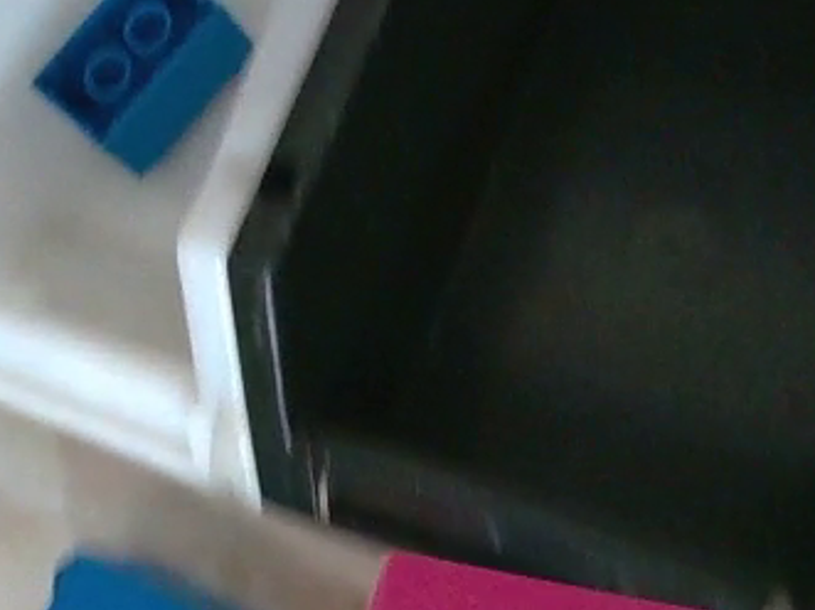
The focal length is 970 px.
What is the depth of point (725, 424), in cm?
21.7
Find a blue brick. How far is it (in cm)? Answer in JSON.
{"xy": [158, 50], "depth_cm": 24.7}
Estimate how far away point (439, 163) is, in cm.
21.2
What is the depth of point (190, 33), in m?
0.246
